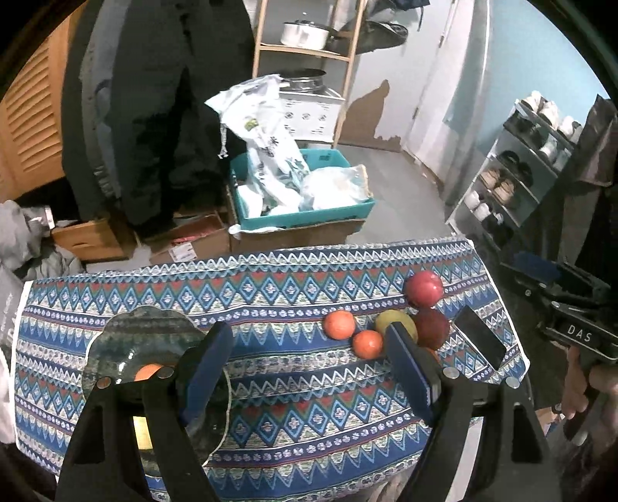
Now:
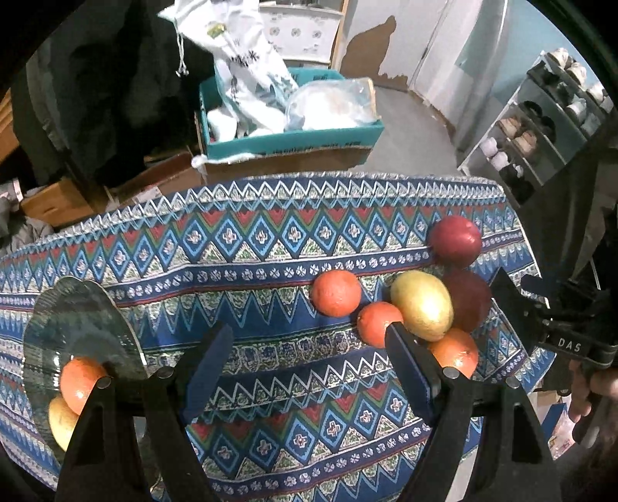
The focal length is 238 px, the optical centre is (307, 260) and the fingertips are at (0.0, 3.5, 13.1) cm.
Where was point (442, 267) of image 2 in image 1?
[414, 308]
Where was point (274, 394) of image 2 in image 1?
[300, 387]
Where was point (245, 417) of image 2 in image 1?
[283, 400]
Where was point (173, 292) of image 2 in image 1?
[234, 322]
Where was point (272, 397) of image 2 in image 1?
[299, 389]
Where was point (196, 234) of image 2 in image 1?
[249, 286]
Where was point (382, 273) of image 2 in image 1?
[370, 313]
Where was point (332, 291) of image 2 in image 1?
[336, 324]
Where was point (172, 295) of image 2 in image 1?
[233, 324]
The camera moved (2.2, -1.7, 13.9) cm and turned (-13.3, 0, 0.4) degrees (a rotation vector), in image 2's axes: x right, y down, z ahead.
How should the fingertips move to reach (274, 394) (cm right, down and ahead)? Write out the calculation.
In image 1: (300, 387)
Lens distortion: large, but it has little effect on this depth
Without the rotation = (300, 387) rotated by (13.3, 0, -0.4) degrees = (301, 323)
Parallax in y = 323 - 394 = -71 px
Pixels from centre = 323 - 260 = 63 px
Depth = (focal length · move down - pixels from centre · move ahead) / parallax = (238 · (-1.7) - 63 · 13.9) / (-71) = (-404.6 - 875.7) / (-71) = -1280.3 / (-71) = 18.0 cm
Right of the camera ≈ -2.9 cm
Down from the camera ≈ 11.5 cm
Offset = (right, down, depth) - fingertips = (-2.9, 11.5, 18.0) - (0.0, 3.5, 13.1) = (-2.9, 8.0, 4.9) cm
Between the fingers? no
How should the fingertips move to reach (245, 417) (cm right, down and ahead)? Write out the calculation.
In image 1: (283, 400)
Lens distortion: large, but it has little effect on this depth
Without the rotation = (283, 400) rotated by (13.3, 0, -0.4) degrees = (286, 334)
Parallax in y = 334 - 417 = -83 px
Pixels from centre = 334 - 260 = 74 px
Depth = (focal length · move down - pixels from centre · move ahead) / parallax = (238 · (-1.7) - 74 · 13.9) / (-83) = (-404.6 - 1028.6) / (-83) = -1433.2 / (-83) = 17.3 cm
Right of the camera ≈ -5.5 cm
Down from the camera ≈ 14.0 cm
Offset = (right, down, depth) - fingertips = (-5.5, 14.0, 17.3) - (0.0, 3.5, 13.1) = (-5.5, 10.5, 4.2) cm
Between the fingers? no
